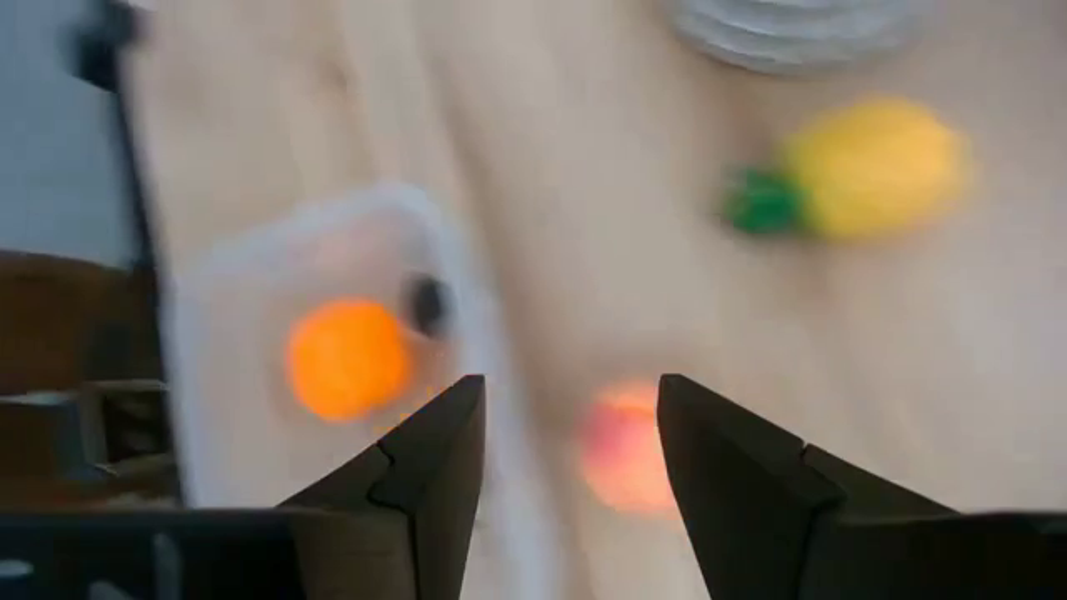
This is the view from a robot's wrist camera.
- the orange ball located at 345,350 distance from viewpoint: 9.0 inches.
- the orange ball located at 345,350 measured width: 2.1 inches.
